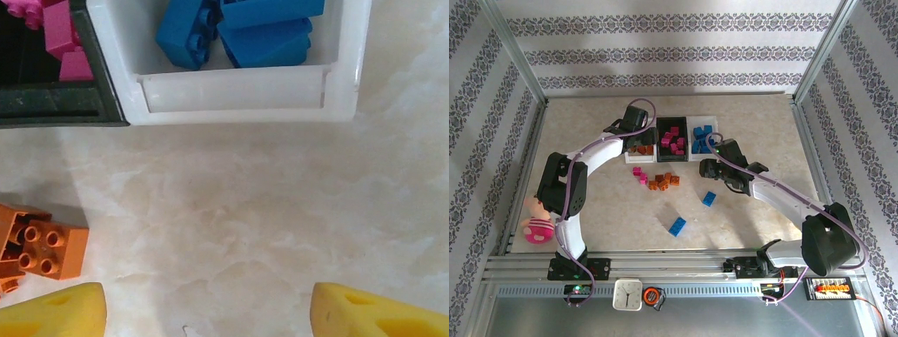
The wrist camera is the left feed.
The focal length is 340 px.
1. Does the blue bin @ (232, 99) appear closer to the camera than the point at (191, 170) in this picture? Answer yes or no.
Yes.
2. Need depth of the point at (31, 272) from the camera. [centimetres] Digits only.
20
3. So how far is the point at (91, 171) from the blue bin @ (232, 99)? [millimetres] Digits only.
113
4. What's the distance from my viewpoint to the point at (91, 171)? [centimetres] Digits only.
23
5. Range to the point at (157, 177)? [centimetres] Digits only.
21
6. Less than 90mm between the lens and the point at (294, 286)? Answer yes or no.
No.
